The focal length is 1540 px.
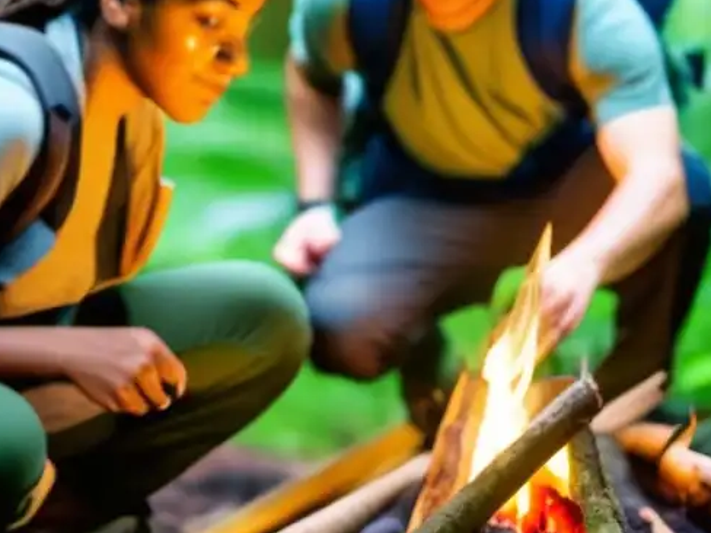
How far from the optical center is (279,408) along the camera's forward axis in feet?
25.6

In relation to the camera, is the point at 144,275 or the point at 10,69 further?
the point at 144,275

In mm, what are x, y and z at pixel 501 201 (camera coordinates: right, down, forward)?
(478, -211, 5000)

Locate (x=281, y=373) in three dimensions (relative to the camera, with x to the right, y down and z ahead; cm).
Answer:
(-20, 30, 435)

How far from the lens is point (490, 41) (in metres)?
4.62

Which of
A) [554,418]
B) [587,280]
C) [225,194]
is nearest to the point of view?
[554,418]

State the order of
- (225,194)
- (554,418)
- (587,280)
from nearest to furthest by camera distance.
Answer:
1. (554,418)
2. (587,280)
3. (225,194)

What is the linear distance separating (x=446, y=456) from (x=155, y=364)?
2.74 feet

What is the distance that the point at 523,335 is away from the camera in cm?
396

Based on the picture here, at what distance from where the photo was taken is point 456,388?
14.6 feet

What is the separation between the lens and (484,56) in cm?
466

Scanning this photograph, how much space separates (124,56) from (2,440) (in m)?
0.96

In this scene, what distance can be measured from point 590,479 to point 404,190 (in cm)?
170

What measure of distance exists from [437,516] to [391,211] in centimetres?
188

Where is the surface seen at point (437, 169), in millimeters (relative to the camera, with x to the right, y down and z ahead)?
(271, -320, 5066)

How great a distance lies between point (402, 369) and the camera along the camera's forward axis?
17.5 feet

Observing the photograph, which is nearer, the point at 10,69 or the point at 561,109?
the point at 10,69

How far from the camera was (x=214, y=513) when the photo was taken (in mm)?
5130

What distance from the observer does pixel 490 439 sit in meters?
3.93

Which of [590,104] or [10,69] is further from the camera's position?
[590,104]

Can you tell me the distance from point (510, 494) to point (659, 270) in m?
1.56

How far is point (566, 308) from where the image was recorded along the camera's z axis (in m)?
4.04

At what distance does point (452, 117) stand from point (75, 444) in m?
1.61
